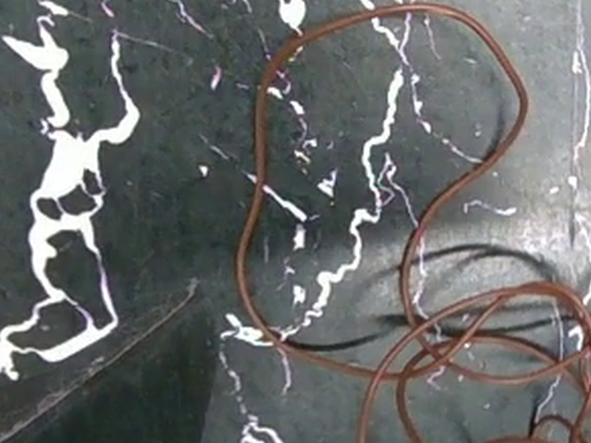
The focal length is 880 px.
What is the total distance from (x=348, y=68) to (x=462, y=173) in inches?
1.49

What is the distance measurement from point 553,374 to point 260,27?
4.62 inches

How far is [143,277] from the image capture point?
225 millimetres

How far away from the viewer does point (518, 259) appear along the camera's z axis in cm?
22.0

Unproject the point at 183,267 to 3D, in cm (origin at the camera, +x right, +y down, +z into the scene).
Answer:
(-2.6, 1.1, 22.4)

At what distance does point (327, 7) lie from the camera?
20.5cm

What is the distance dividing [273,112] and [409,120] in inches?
1.27

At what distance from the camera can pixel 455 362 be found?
0.23 m

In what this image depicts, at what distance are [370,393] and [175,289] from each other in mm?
57

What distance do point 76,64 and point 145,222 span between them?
0.131ft

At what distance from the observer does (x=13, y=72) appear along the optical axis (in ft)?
0.70

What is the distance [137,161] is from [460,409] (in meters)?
0.10

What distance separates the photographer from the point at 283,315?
0.23 m

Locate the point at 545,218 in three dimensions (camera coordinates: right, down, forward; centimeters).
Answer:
(6.3, -0.1, 21.7)

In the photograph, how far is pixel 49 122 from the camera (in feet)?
0.71

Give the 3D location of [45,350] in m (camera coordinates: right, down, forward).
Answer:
(-0.060, 0.032, 0.232)

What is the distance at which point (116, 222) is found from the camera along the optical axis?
0.22 meters

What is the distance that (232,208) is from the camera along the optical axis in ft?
0.72
